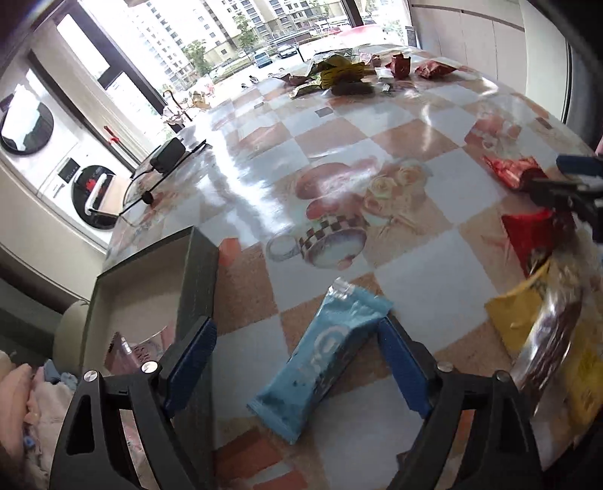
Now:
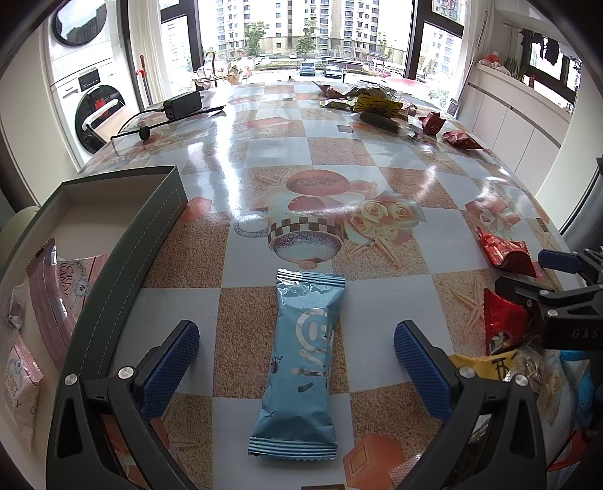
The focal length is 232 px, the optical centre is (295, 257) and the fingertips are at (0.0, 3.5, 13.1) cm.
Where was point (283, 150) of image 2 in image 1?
[279, 160]
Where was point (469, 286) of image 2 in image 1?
[495, 222]
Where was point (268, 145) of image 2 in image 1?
[264, 161]
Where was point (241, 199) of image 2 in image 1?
[263, 224]
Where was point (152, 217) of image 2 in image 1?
[193, 279]
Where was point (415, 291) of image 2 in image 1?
[446, 250]
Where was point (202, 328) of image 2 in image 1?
[276, 354]
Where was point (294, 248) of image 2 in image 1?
[326, 254]
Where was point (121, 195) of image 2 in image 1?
[157, 266]
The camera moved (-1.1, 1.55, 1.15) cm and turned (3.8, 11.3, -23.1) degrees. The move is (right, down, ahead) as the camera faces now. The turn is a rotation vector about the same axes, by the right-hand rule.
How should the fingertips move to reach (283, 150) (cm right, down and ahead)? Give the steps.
Same point in image 1: (279, 160)
Lens distortion: too large to triangulate
Depth by eye ≈ 22.0 cm
Right of the camera ≈ -1.3 cm
Down from the camera ≈ -11.0 cm
From the fingertips = (right, down, depth) - fingertips = (-1.3, -11.0, 22.0) - (0.0, 3.5, 13.1) = (-1.3, -14.5, 8.9) cm
Between the fingers? no
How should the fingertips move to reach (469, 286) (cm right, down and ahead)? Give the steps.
Same point in image 1: (495, 222)
Lens distortion: too large to triangulate
Depth by eye ≈ 12.5 cm
Right of the camera ≈ 11.8 cm
Down from the camera ≈ 2.0 cm
From the fingertips = (right, down, depth) - fingertips = (11.8, 2.0, 12.5) - (0.0, 3.5, 13.1) = (11.8, -1.5, -0.6) cm
Between the fingers? no
